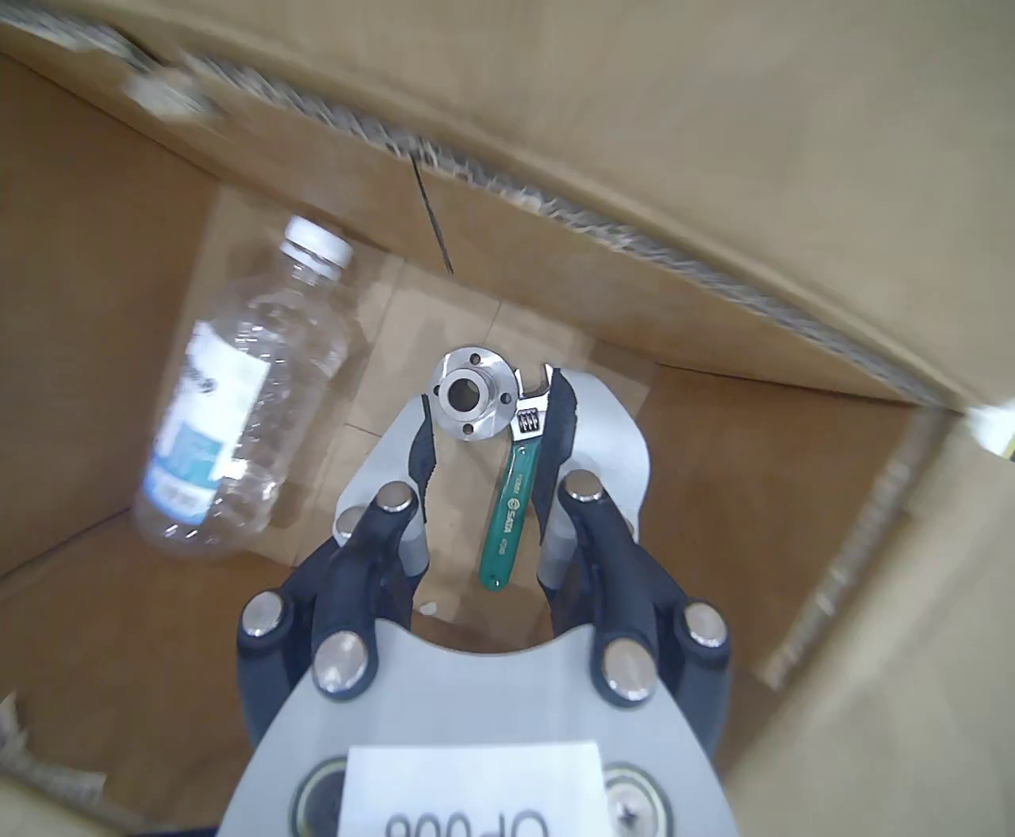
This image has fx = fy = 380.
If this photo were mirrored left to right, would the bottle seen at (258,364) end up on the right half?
Yes.

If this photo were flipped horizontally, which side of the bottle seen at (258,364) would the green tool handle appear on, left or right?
Left.

